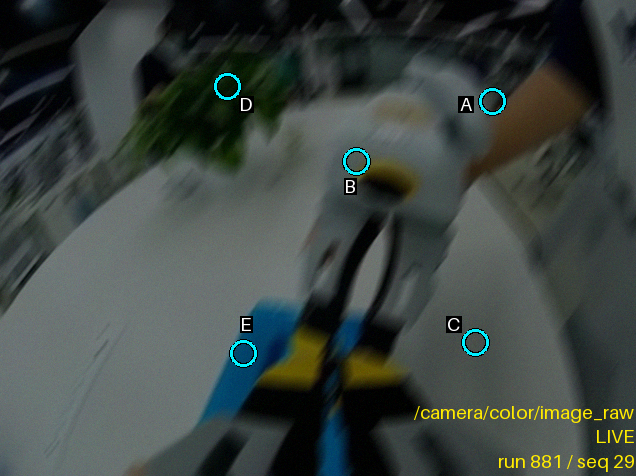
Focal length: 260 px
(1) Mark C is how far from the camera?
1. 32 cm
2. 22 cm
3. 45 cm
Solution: 2.
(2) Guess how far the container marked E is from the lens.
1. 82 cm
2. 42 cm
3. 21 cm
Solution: 3.
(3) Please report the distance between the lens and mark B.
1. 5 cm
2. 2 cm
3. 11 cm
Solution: 3.
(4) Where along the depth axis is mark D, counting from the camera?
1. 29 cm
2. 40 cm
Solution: 2.
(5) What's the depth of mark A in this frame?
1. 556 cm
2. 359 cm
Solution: 2.
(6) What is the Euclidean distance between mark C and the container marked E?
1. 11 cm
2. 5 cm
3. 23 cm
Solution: 3.
